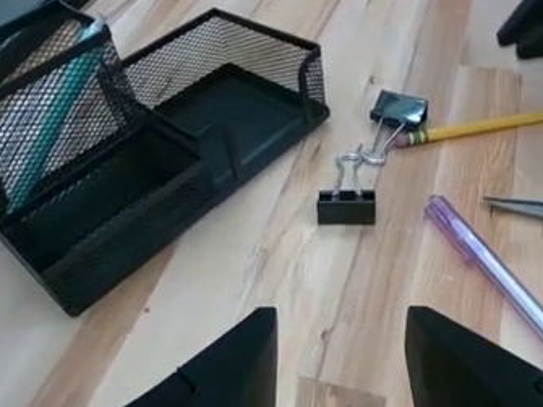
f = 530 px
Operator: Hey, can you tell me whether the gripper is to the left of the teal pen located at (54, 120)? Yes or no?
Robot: No
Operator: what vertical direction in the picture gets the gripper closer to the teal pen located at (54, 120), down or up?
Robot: Up
